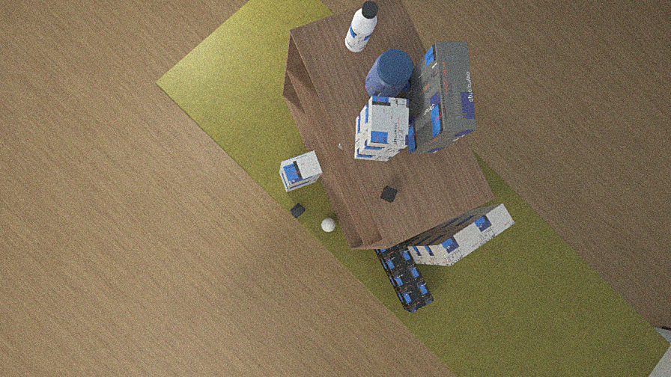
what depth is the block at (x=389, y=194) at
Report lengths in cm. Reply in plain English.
It's about 96.8 cm away.
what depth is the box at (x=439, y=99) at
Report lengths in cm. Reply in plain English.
It's about 82.2 cm away.
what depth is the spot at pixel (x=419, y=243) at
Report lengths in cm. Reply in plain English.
It's about 128.5 cm away.
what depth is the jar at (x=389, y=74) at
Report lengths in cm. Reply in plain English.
It's about 91.0 cm away.
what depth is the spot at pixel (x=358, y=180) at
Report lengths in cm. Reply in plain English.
It's about 98.8 cm away.
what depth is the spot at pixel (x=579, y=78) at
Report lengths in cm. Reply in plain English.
It's about 255.7 cm away.
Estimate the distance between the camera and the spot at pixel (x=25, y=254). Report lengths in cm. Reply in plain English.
Estimated at 204.1 cm.
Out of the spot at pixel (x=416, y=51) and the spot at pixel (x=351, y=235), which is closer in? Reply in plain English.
The spot at pixel (x=416, y=51) is closer to the camera.
